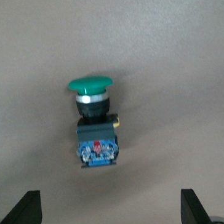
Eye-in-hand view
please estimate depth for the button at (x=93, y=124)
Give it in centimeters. About 21.0 cm.
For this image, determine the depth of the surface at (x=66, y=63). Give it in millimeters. About 221 mm.
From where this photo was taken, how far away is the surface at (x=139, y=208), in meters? About 0.253 m.
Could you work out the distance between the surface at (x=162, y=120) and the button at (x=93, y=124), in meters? About 0.069 m.
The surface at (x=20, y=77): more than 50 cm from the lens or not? No.
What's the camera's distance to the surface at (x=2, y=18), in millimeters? About 212 mm.
